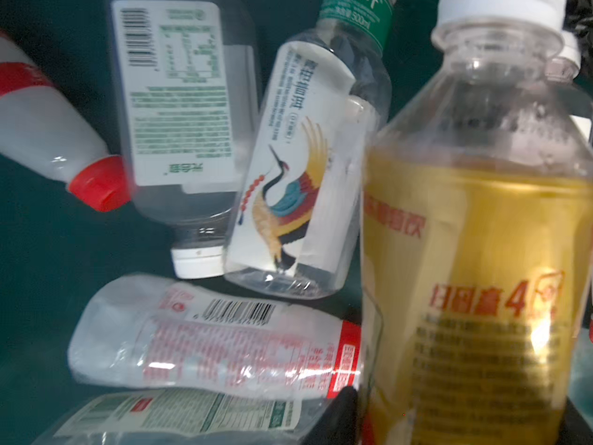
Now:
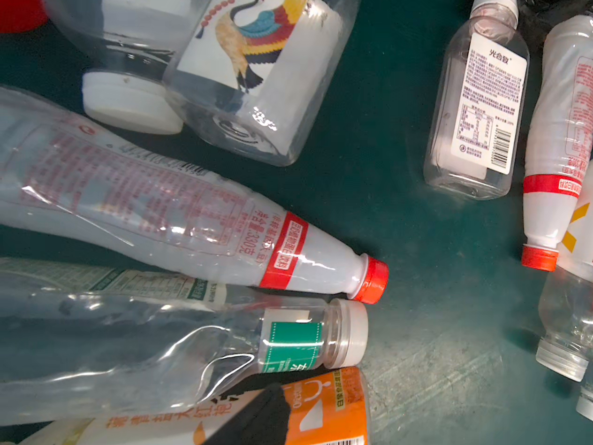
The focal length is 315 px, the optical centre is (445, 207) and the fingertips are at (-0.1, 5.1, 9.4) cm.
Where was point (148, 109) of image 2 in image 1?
[220, 266]
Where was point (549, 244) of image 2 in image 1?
out of view
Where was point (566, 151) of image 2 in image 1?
out of view
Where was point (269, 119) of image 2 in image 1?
[308, 280]
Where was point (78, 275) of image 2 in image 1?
[194, 413]
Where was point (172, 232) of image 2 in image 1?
[248, 384]
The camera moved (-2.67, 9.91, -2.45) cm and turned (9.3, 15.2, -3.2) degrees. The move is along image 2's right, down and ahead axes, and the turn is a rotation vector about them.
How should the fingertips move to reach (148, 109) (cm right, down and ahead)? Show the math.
Match in image 1: (220, 266)
Lens distortion: small
With the camera's turn undone = (220, 266) rotated by (-9.3, -15.2, 3.2) degrees = (35, 328)
Disparity in y = 328 - 109 = 219 px
Pixels from centre = 328 - 207 = 121 px
Depth = (focal length × move down - pixels from centre × move ahead) / disparity = (315 × 9.91 - 121 × (-2.45)) / 219 = (3121.65 - (-296.45)) / 219 = 3418.1 / 219 = 15.6 cm
Right of the camera ≈ -14.8 cm
Down from the camera ≈ -4.6 cm
Offset = (right, down, depth) - fingertips = (-14.8, -4.6, 15.6) - (-0.1, 5.1, 9.4) = (-14.7, -9.7, 6.2) cm
Would the fingertips close on that exact spot? no
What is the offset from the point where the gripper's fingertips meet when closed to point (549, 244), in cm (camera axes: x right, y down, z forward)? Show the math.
Match in image 1: out of view, so can't triangulate
Estimated depth ≈ 27.3 cm
Right of the camera ≈ 9.0 cm
Down from the camera ≈ 3.0 cm
Offset = (right, down, depth) - fingertips = (9.0, 3.0, 27.3) - (-0.1, 5.1, 9.4) = (9.1, -2.1, 17.9) cm
Would the fingertips close on that exact spot? no
